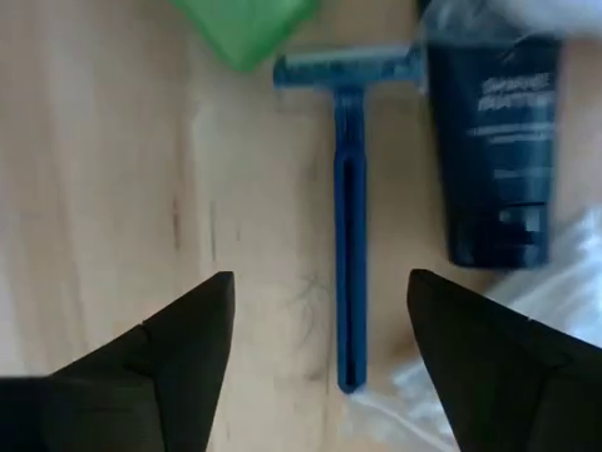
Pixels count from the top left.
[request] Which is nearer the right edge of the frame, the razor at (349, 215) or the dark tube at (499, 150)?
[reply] The dark tube.
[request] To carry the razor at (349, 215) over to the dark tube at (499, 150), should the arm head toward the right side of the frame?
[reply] Yes.
